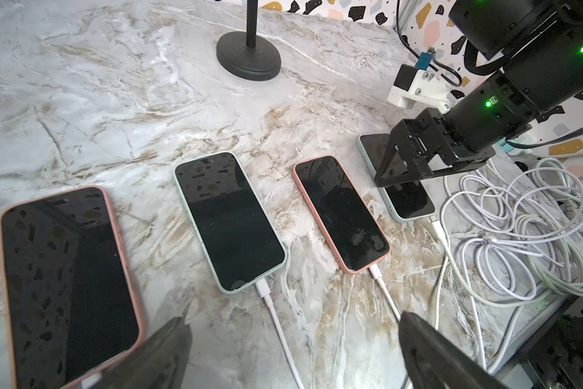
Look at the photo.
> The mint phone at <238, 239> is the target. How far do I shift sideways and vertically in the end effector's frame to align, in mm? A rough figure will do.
Left: 56 millimetres, then down: 44 millimetres
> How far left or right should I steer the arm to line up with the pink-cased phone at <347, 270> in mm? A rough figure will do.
Right: 58 millimetres
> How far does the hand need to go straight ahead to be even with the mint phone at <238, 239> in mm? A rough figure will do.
About 119 millimetres
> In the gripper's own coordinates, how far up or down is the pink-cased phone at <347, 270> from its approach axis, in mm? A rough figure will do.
Down: 84 millimetres
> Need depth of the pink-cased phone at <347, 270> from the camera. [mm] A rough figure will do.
About 241 millimetres
